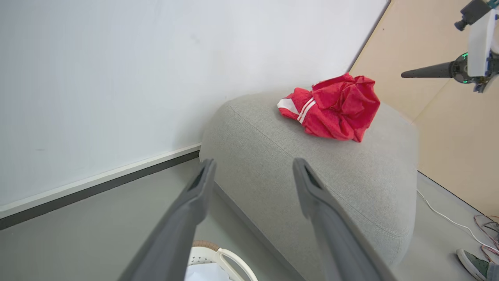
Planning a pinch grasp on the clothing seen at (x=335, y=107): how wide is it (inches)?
Best guess: 5.4 inches.

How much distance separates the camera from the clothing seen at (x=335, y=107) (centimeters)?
Approximately 42.6 centimeters.

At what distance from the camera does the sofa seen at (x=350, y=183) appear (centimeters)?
Depth: 38.9 centimeters.

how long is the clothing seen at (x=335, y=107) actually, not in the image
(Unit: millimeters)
Maybe 213 millimeters.

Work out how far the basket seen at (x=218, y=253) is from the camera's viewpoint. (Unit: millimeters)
About 391 millimeters.

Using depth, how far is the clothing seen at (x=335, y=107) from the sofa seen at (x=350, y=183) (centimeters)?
Straight line: 16.9 centimeters.

